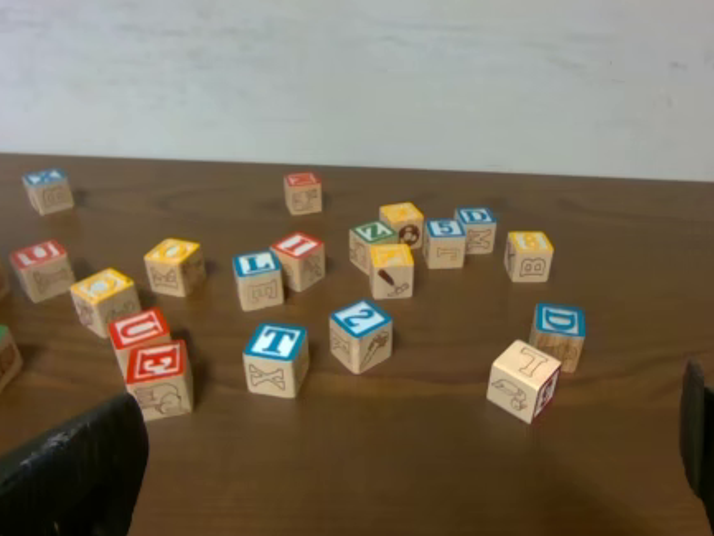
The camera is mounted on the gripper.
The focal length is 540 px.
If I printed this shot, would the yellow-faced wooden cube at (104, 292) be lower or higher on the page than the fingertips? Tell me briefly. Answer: In the shot, the yellow-faced wooden cube at (104, 292) appears higher than the fingertips.
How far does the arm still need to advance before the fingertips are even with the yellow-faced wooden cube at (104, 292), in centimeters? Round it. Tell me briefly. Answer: 23 centimetres from the fingertips.
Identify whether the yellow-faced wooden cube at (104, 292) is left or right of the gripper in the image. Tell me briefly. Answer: Left, no doubt.
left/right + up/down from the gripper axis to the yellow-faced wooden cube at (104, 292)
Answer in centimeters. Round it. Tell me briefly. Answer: Move 20 centimetres to the left and 10 centimetres down.
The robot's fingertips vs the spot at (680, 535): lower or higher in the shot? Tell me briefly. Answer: In the shot, the robot's fingertips appear higher than the spot at (680, 535).
